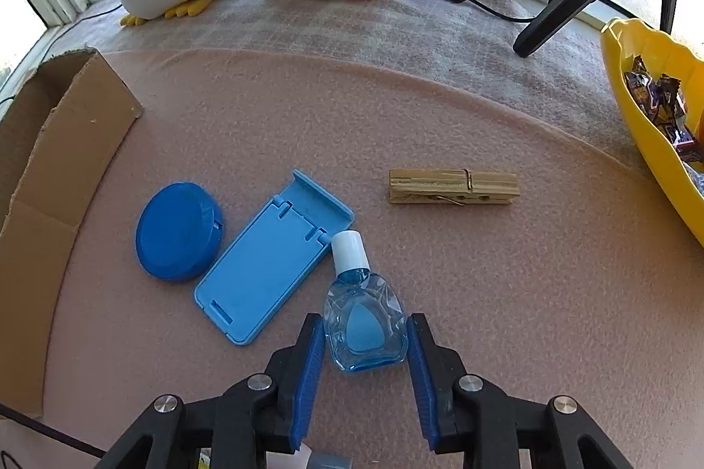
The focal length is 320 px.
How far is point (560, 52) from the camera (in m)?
0.178
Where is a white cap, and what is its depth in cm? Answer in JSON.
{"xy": [347, 244], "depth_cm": 12.5}
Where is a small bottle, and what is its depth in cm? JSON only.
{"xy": [364, 316], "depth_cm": 11.3}
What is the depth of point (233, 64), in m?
0.179
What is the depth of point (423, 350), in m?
0.094
